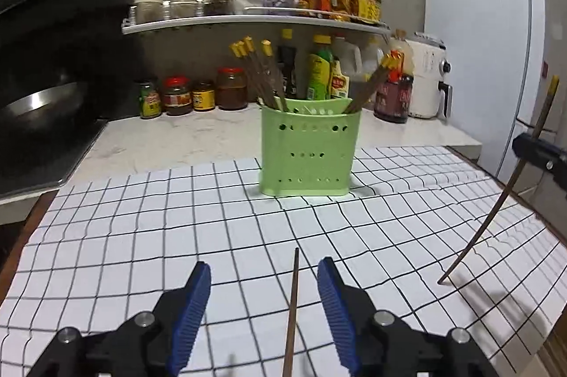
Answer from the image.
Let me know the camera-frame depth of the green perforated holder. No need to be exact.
~358 mm
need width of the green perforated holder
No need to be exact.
~132 mm
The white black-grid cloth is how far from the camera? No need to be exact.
~305 mm
